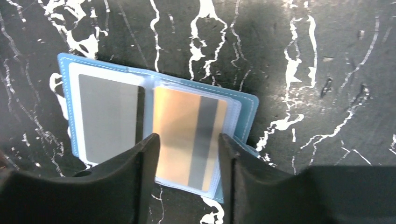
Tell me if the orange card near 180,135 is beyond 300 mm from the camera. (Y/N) N.
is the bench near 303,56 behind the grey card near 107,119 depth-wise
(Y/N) N.
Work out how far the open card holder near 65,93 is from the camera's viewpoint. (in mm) 172 mm.
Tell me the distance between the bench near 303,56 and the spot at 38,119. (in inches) 9.9 in.
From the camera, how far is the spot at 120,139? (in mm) 176 mm.
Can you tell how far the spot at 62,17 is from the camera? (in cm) 15.6 cm.
